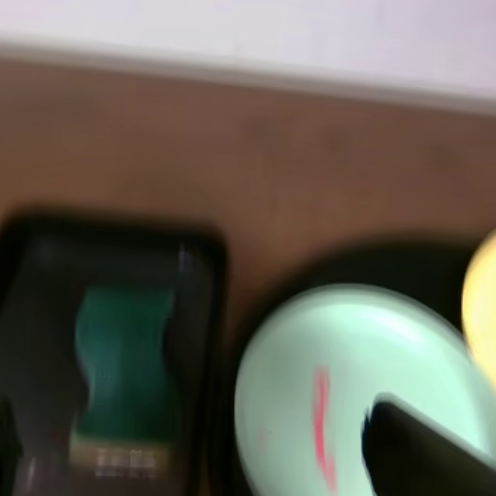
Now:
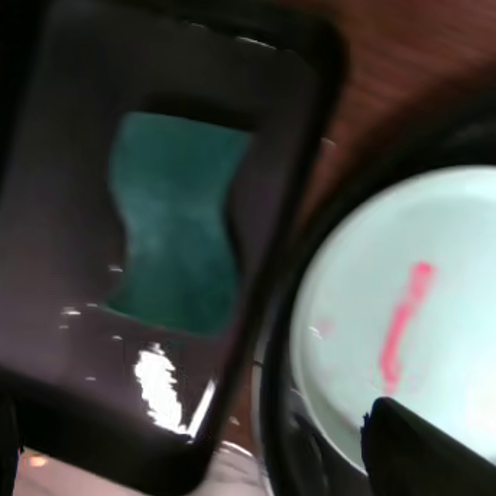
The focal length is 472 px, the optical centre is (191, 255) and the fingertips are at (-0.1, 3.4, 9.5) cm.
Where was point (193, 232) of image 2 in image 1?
[142, 362]
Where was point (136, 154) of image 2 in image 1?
[94, 318]
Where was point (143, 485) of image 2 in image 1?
out of view
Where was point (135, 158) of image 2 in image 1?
[93, 321]
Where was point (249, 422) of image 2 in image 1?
out of view
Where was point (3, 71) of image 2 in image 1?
out of view
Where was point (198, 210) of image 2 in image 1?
[144, 348]
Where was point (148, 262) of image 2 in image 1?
[107, 393]
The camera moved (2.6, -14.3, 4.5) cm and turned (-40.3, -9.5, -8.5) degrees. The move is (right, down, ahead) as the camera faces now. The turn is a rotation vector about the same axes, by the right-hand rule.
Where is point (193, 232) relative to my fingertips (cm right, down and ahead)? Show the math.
Same point in image 1: (142, 362)
Lens distortion: small
Corrected for the turn = (142, 362) rotated by (40.3, 9.5, 8.5) degrees = (233, 6)
Shift in y = 6 - 232 = -226 px
Pixels from centre = 6 - 255 = -249 px
Depth = (focal length * move down - pixels from centre * move ahead) / shift = (472 * (-14.3) - (-249) * 4.5) / (-226) = (-6749.6 - (-1120.5)) / (-226) = -5629.1 / (-226) = 24.9 cm
Right of the camera = (x - centre x) * depth / focal length = (193 - 191) * 24.9 / 472 = 0.1 cm
Down from the camera = (y - centre y) * depth / focal length = (232 - 255) * 24.9 / 472 = -1.2 cm
Offset = (right, down, depth) - fingertips = (0.1, -1.2, 24.9) - (-0.1, 3.4, 9.5) = (0.2, -4.6, 15.4) cm
Between the fingers? no
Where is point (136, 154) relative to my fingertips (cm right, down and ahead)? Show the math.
Same point in image 1: (94, 318)
Lens distortion: small
Corrected for the turn = (94, 318) rotated by (40.3, 9.5, 8.5) degrees = (185, -57)
Shift in y = -57 - 154 = -211 px
Pixels from centre = -57 - 255 = -312 px
Depth = (focal length * move down - pixels from centre * move ahead) / shift = (472 * (-14.3) - (-312) * 4.5) / (-211) = (-6749.6 - (-1404)) / (-211) = -5345.6 / (-211) = 25.3 cm
Right of the camera = (x - centre x) * depth / focal length = (136 - 191) * 25.3 / 472 = -2.9 cm
Down from the camera = (y - centre y) * depth / focal length = (154 - 255) * 25.3 / 472 = -5.4 cm
Offset = (right, down, depth) - fingertips = (-2.9, -5.4, 25.3) - (-0.1, 3.4, 9.5) = (-2.8, -8.8, 15.8) cm
Between the fingers? no
